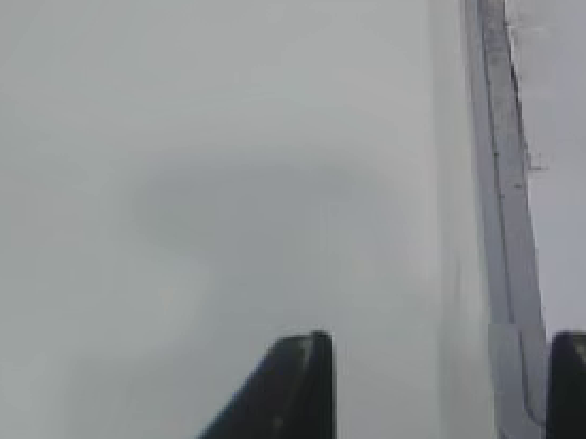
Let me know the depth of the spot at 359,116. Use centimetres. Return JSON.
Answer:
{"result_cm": 43}
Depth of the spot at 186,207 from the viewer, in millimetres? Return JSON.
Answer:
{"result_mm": 417}
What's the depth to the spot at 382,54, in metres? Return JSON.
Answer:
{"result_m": 0.45}
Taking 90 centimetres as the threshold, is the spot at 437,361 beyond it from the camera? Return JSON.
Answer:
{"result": false}
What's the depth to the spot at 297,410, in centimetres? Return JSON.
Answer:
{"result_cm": 10}
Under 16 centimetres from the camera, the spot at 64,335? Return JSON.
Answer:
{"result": false}
